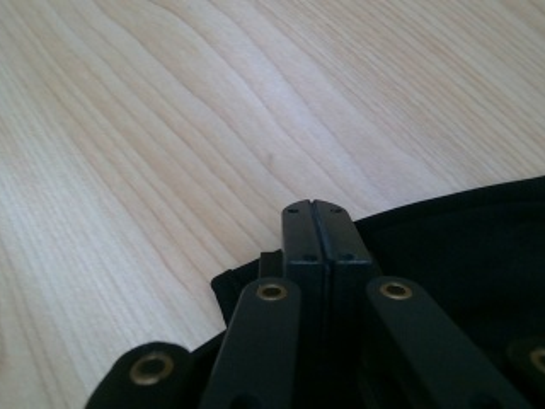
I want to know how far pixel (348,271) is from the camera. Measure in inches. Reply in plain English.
The camera depth at pixel (348,271) is 2.9 in.
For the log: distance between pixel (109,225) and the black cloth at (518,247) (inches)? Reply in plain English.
The 3D distance between pixel (109,225) and the black cloth at (518,247) comes to 4.8 in.
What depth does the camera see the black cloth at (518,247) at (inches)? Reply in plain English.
From where the picture was taken, the black cloth at (518,247) is about 3.7 in away.
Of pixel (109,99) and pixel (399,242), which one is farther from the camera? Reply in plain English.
Of pixel (399,242) and pixel (109,99), the one with the larger depth is pixel (109,99).
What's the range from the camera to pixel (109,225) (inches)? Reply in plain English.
Pixel (109,225) lies at roughly 4.9 in from the camera.
